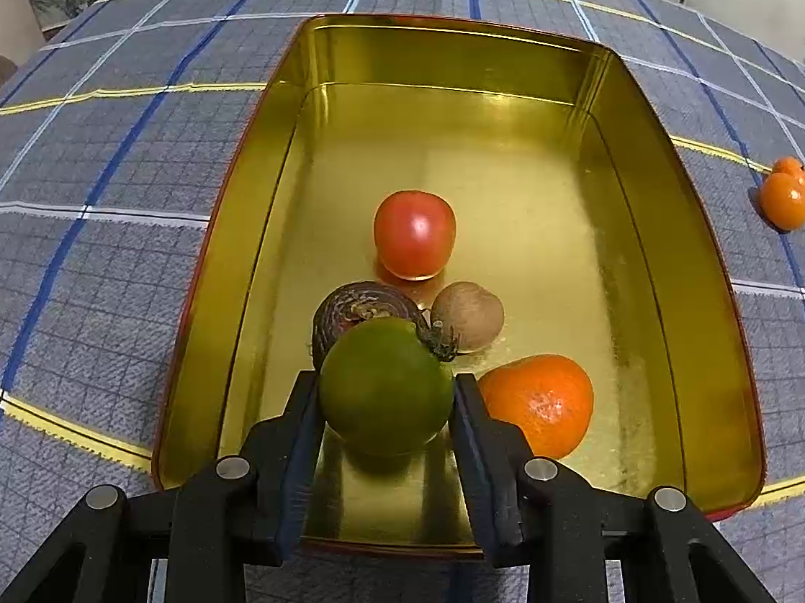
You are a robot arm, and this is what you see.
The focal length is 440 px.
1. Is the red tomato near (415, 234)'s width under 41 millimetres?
Yes
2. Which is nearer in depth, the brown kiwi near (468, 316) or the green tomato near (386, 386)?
The green tomato is closer.
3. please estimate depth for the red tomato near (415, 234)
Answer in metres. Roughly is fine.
Approximately 0.16 metres.
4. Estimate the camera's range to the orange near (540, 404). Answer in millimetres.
That's 119 millimetres.
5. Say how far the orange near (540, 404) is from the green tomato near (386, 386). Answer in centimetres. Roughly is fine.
~5 centimetres
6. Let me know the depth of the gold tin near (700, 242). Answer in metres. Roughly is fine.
It's roughly 0.14 metres from the lens.
